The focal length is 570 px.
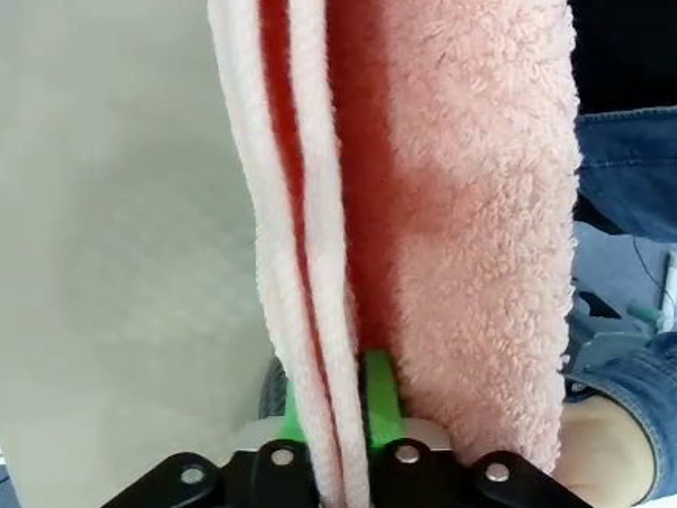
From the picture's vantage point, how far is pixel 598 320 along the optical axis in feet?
4.358

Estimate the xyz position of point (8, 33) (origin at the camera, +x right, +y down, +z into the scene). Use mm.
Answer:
(-305, -204, 434)

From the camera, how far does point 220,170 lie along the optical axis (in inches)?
20.13

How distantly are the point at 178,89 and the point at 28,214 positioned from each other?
7.34 inches

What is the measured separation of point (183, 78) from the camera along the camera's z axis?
483 millimetres

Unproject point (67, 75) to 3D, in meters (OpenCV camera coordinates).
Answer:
(-0.247, -0.163, 0.458)

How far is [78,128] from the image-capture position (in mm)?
472

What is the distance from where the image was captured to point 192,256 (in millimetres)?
526

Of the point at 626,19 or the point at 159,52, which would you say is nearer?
the point at 626,19

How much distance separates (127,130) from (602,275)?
1632mm

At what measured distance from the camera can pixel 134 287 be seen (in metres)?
0.521

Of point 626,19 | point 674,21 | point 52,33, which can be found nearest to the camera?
point 674,21

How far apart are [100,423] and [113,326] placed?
0.115 metres

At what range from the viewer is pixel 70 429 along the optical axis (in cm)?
54.1

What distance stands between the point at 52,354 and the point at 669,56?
62.2 cm

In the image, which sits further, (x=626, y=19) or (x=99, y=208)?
(x=99, y=208)

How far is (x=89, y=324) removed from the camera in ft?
1.704

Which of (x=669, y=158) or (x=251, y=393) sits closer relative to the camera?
(x=669, y=158)

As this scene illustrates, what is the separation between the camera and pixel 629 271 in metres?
1.736

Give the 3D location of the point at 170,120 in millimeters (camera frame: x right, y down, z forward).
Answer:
(-152, -121, 490)

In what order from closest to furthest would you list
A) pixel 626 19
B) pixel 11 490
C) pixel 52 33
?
1. pixel 626 19
2. pixel 52 33
3. pixel 11 490

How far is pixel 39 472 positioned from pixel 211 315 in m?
0.284

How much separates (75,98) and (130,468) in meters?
0.394
